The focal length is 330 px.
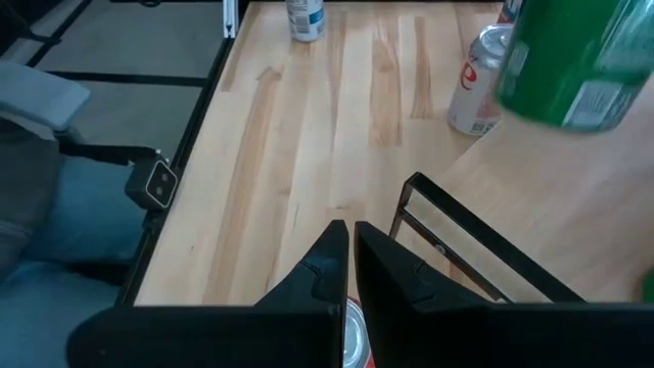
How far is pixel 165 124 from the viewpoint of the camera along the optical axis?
160.3cm

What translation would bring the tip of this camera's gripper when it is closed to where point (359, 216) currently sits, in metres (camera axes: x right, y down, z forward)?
(0.028, 0.022, 0.266)

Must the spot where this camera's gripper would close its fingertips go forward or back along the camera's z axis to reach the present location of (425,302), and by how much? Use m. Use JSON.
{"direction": "back", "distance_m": 0.050}

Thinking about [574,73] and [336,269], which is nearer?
[336,269]

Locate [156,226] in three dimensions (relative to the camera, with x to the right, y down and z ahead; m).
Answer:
(-0.193, 0.053, 0.379)

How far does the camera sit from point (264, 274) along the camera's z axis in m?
0.35

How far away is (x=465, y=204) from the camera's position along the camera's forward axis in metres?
0.21

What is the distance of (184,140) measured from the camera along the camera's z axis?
0.45 metres

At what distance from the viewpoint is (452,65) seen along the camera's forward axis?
0.50 metres

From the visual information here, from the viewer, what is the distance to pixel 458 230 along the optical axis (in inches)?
8.10

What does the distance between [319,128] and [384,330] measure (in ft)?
1.27

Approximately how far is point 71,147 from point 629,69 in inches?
36.80

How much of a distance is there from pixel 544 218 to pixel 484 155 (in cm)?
5.5

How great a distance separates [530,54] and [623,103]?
0.05 metres

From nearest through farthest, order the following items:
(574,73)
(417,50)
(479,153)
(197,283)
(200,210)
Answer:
(574,73) < (479,153) < (197,283) < (200,210) < (417,50)

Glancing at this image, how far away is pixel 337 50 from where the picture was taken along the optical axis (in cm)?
53.1

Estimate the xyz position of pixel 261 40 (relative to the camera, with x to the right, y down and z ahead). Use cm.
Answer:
(-10.8, -23.5, 55.6)

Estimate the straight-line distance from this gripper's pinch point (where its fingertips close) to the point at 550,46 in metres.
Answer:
0.13

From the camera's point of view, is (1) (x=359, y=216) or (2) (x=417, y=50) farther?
(2) (x=417, y=50)

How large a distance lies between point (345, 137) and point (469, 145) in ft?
0.51

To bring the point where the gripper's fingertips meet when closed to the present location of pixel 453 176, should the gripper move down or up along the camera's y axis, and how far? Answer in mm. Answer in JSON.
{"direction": "up", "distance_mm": 21}

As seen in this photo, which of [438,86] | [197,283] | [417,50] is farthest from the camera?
[417,50]

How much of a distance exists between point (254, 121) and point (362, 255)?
399 mm

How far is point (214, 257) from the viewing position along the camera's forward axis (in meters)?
0.36

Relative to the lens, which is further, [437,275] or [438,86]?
[438,86]

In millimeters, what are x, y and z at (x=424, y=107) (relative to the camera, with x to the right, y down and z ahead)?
(136, -100, 455)

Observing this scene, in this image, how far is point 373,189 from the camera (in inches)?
15.45
